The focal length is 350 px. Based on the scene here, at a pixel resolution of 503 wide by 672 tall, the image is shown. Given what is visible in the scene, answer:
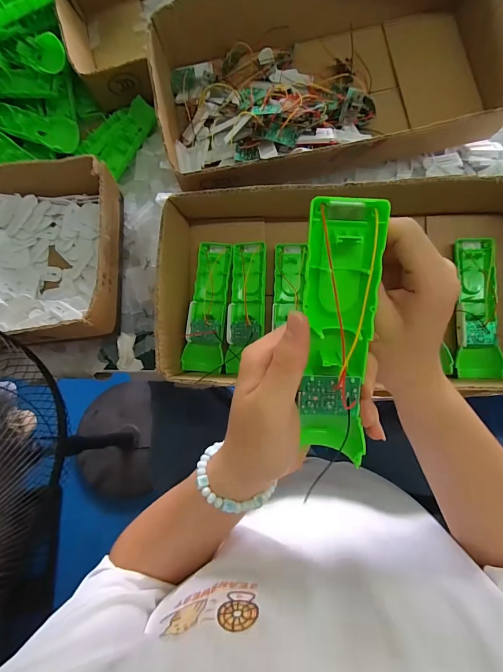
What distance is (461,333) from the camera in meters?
0.383

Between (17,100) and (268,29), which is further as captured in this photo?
(17,100)

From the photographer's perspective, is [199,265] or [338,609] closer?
[338,609]

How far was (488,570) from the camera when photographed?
0.277 meters

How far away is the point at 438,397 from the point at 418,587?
12.9 centimetres

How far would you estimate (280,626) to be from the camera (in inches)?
8.09

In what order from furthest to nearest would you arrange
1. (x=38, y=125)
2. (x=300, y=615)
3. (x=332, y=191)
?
(x=38, y=125) > (x=332, y=191) > (x=300, y=615)

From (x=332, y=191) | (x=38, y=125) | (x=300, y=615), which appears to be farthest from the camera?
(x=38, y=125)

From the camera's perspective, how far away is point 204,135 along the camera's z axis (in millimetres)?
458

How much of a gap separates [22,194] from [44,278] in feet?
0.403

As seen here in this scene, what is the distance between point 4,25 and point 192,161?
1.112ft

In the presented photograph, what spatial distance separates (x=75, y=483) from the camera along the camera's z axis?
3.766 ft

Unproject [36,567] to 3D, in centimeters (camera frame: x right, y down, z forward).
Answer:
(-60.4, 65.2, 103.7)

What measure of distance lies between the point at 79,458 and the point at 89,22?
44.68 inches

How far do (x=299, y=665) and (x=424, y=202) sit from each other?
0.396m

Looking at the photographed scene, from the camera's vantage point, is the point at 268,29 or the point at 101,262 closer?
the point at 101,262

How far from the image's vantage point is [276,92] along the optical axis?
1.352 ft

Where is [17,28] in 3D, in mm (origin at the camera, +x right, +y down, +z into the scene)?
(-333, -439, 506)

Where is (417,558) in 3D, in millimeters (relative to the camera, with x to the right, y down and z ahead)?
(128, 171, 266)

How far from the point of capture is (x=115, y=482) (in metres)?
1.100

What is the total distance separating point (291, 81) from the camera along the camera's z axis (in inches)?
17.19

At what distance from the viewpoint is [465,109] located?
16.58 inches

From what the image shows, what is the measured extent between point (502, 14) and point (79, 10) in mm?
625
